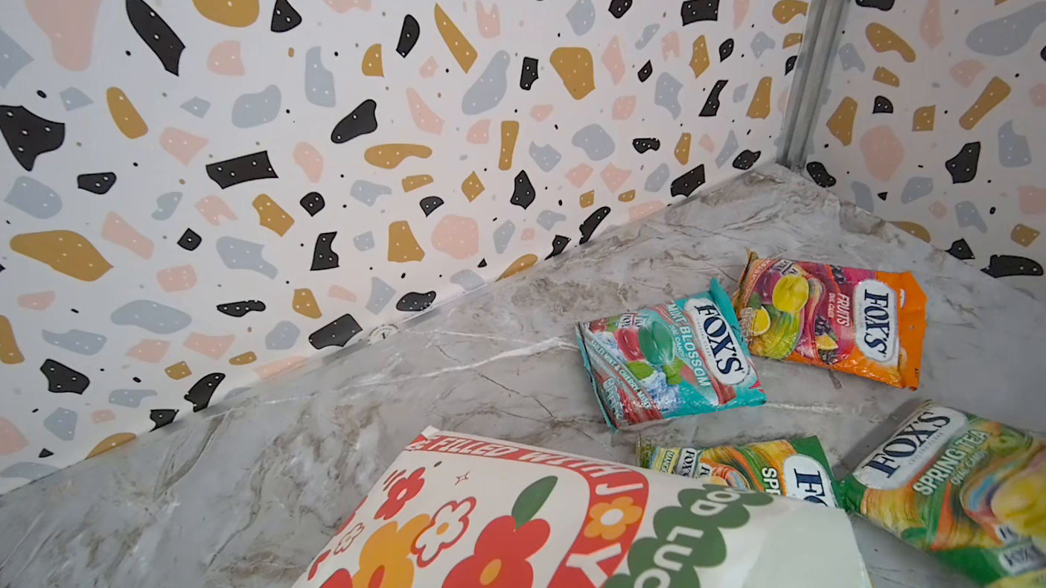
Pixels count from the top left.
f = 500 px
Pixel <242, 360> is 1.8 cm above the table.
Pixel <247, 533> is 0.0 cm above the table.
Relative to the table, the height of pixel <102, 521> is 0.0 cm.
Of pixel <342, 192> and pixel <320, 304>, pixel <342, 192> is higher.
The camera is 38.1 cm above the table.
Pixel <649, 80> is 14.6 cm above the table.
